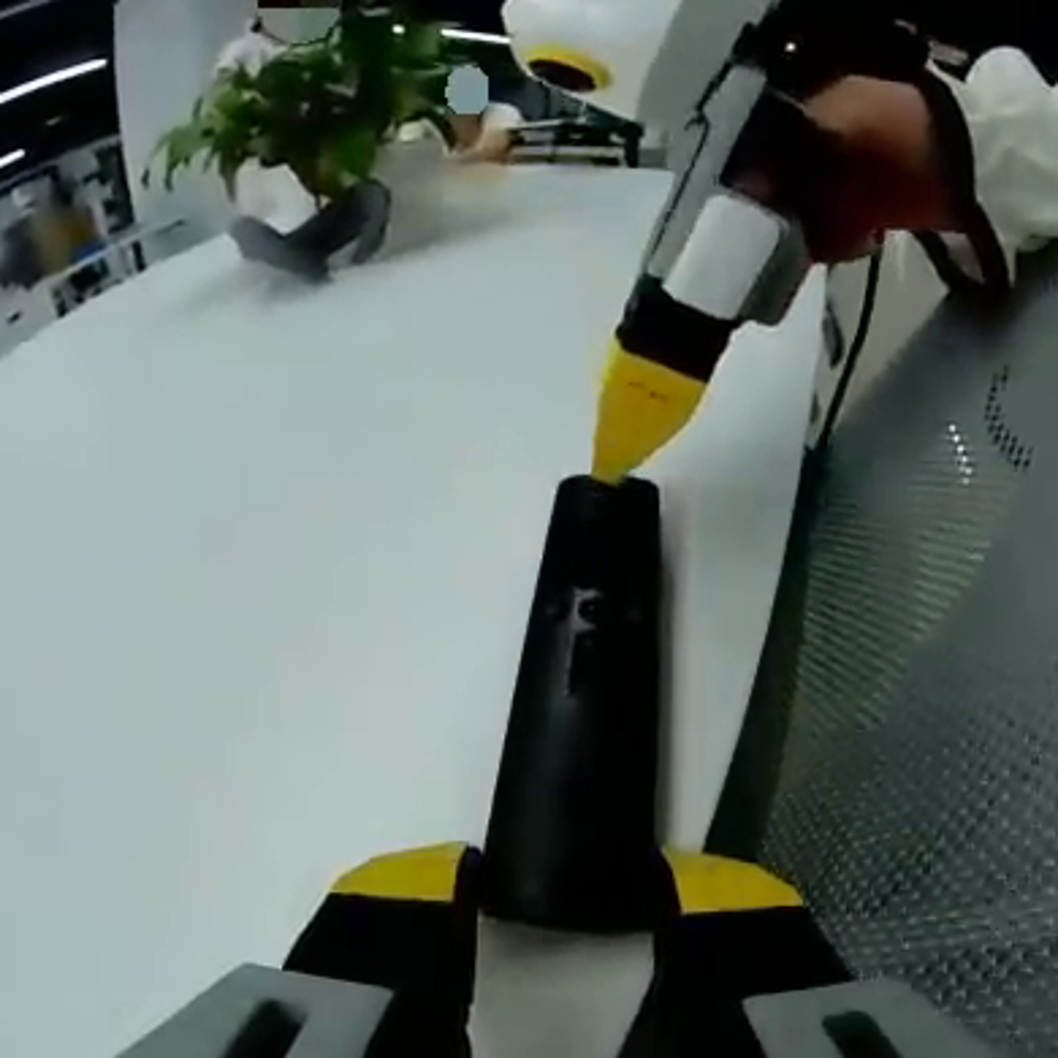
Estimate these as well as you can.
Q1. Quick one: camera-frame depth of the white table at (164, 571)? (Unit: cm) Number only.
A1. 18.9

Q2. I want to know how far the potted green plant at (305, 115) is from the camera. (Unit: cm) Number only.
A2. 40.9

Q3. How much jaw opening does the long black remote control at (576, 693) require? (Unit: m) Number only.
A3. 0.037

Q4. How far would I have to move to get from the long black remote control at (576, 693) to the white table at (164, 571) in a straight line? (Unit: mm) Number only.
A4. 177

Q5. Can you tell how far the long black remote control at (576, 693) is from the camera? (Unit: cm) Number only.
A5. 13.1

